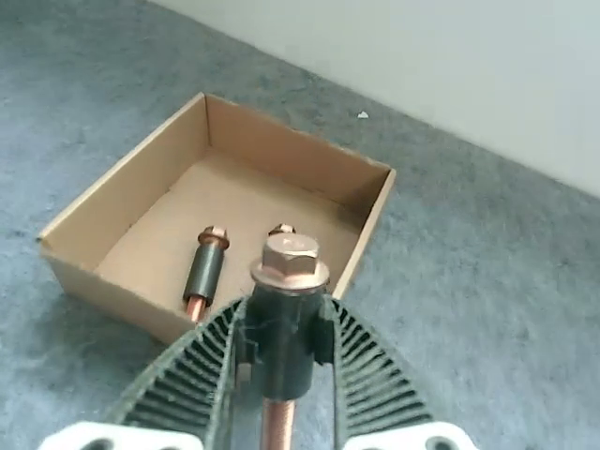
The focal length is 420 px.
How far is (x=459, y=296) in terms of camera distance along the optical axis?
29.0 centimetres

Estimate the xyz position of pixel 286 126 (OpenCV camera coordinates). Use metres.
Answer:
(-0.017, -0.070, 0.299)

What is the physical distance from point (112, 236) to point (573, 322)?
1.022ft

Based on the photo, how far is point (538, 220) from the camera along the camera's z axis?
350 millimetres

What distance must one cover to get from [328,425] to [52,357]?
0.499 feet

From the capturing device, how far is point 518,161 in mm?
392

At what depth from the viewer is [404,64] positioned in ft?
1.26

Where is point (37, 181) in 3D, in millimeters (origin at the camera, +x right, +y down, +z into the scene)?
(-195, -31, 302)

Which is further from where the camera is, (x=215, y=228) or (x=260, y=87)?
(x=260, y=87)

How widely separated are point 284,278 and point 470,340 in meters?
0.20

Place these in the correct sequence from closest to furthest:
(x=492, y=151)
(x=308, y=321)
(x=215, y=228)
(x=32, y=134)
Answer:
(x=308, y=321)
(x=215, y=228)
(x=32, y=134)
(x=492, y=151)

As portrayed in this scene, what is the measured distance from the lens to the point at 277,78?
1.407ft

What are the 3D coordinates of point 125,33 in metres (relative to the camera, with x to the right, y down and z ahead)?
(-0.193, -0.200, 0.442)

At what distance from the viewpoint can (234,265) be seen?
0.915ft

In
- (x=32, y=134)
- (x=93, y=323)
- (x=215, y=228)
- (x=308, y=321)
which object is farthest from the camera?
(x=32, y=134)

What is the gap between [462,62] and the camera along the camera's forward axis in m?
0.36

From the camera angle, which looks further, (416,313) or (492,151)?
(492,151)

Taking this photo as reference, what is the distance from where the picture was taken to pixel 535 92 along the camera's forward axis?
0.34 metres

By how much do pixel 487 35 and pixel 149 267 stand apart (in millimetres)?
305

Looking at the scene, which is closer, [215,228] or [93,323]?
[93,323]

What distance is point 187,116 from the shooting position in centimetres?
29.7

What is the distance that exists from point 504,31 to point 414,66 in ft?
0.26

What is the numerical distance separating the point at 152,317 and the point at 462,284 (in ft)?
0.67
